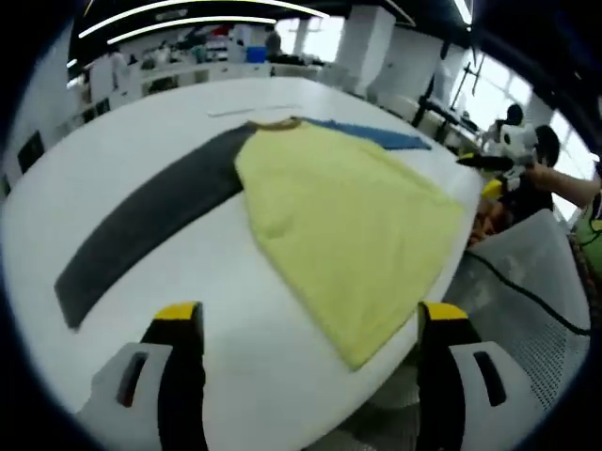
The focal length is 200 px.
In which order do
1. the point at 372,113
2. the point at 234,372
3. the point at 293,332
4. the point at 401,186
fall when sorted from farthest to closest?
the point at 372,113
the point at 401,186
the point at 293,332
the point at 234,372

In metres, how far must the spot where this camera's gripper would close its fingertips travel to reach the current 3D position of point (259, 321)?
0.055

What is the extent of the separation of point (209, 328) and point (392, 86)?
5.013m

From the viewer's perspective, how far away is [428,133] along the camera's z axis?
5.431 feet

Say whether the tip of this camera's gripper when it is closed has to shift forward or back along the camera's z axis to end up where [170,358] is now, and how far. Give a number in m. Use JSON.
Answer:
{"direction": "back", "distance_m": 0.074}

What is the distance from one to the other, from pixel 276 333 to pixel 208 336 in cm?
5.7

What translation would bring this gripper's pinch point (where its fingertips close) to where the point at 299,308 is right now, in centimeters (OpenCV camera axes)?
(-0.6, 2.6, 3.7)

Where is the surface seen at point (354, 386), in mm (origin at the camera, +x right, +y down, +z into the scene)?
(37, 136, 119)

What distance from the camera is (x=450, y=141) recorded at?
1760 mm

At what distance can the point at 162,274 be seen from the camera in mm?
149

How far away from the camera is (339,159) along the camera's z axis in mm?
341

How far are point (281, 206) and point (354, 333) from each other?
0.159m

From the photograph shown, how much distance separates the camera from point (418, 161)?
436 millimetres

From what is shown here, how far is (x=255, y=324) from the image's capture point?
0.473 ft

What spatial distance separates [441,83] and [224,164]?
1098 mm

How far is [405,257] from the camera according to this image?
219 mm

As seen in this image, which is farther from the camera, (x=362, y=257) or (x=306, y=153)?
(x=306, y=153)

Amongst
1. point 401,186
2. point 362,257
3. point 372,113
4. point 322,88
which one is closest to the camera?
point 362,257

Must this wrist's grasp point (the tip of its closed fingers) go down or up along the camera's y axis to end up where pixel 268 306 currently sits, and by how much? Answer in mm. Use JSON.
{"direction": "down", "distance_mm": 23}

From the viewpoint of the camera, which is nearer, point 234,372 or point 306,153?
point 234,372

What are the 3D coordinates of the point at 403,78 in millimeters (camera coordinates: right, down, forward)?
(2101, -3153, 3230)

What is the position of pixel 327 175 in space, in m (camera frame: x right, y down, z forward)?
(0.028, -0.069, 0.297)

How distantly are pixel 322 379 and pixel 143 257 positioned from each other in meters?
0.205

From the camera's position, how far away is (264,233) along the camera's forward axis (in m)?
0.205

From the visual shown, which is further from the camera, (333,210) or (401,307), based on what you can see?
(333,210)

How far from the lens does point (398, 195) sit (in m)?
0.301

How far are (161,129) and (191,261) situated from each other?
390 millimetres
